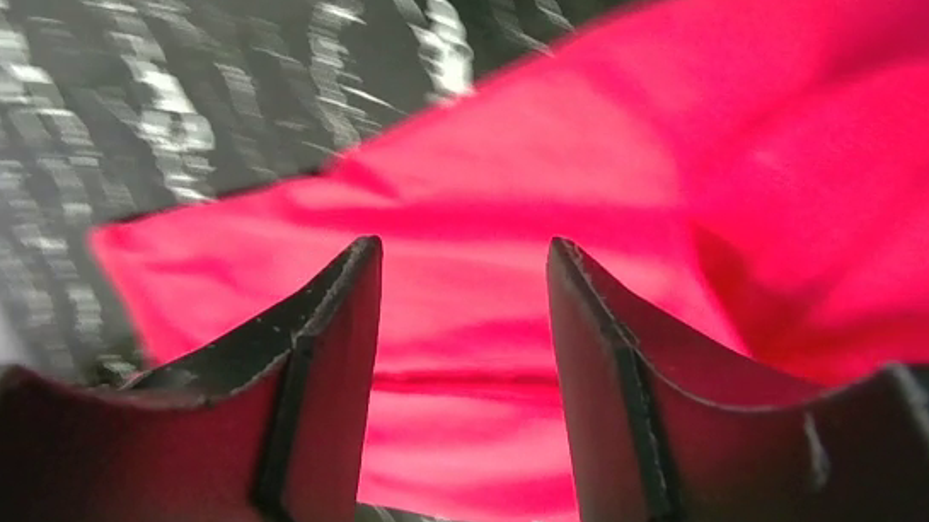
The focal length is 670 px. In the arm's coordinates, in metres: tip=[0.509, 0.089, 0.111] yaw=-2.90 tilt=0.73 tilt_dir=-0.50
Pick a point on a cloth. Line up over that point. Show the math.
Cloth: pixel (773, 142)
Going straight down, the gripper lands at: (619, 132)
Gap right in the image ≈ 0.047 m
Gap up in the image ≈ 0.008 m
Image right, in the arm's axes = (cos(yaw), sin(yaw)) = (cos(-2.90), sin(-2.90)) = (-0.971, -0.239)
Image up, in the arm's axes = (-sin(yaw), cos(yaw)) = (0.239, -0.971)
Move = gap right × image right + gap up × image up = 0.047 × (-0.971, -0.239) + 0.008 × (0.239, -0.971) = (-0.044, -0.019) m
New position = tip + move = (0.509, 0.089) + (-0.044, -0.019) = (0.465, 0.070) m
Length of the move = √((-0.044)² + (-0.019)²) = 0.048 m
Lined up to begin with (within 0.02 m)? 0.048 ≥ 0.02, so no
